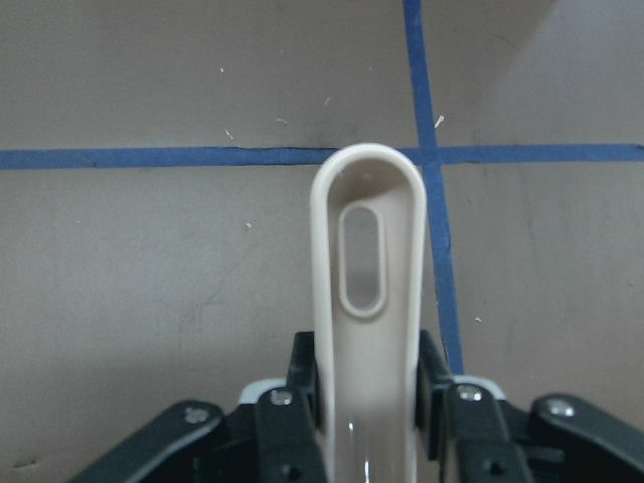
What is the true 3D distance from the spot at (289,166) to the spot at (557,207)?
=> About 5.7 inches.
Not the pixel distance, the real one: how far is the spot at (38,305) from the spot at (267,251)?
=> About 4.2 inches.
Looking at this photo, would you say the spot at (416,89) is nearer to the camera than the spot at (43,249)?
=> Nope.
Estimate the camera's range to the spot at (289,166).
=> About 9.4 inches.
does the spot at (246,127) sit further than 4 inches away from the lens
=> Yep.
